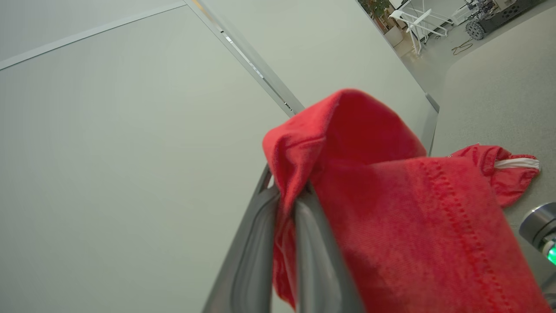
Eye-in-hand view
(1) What's nearer the camera in this picture, the point at (78, 134) or the point at (232, 38)? Tell me briefly.
Solution: It looks like the point at (78, 134) is nearer.
(2) In this picture, how far from the camera is the point at (245, 195)? Tell me briefly.
Solution: Estimated at 55.2 cm.
(3) What's the 3D distance the point at (368, 76) to the point at (152, 122)? Tell me briefly.
Solution: Just about 101.6 cm.
(4) Measure how much further back the point at (368, 76) is relative to the point at (222, 91). Tell me briefly.
Solution: Around 46.3 cm, I think.
(5) Checking: how far is the point at (72, 91) from my camera right now? Tell me briefly.
Solution: That's 43.0 cm.
(6) Judging from the image, how far is the point at (245, 195) from the point at (222, 91)? Tell me briefly.
Solution: Around 31.3 cm, point to point.
(7) How far back from the lens is the point at (152, 122)? Tell me briefly.
Solution: It's 49.5 cm away.
